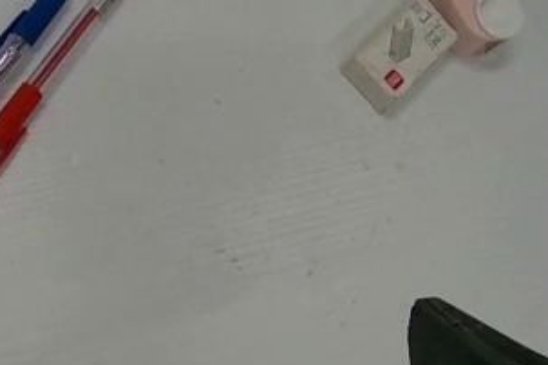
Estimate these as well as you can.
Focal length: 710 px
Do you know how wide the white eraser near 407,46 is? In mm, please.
It measures about 28 millimeters.
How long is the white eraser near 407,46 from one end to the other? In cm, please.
Probably 5.6 centimeters.
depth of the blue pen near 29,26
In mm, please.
That's 302 millimeters.
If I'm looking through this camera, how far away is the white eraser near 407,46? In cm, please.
Close to 33.6 centimeters.
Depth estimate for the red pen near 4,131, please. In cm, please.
It's roughly 29.2 centimeters from the lens.
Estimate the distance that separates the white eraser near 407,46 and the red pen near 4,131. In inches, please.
~7.5 inches
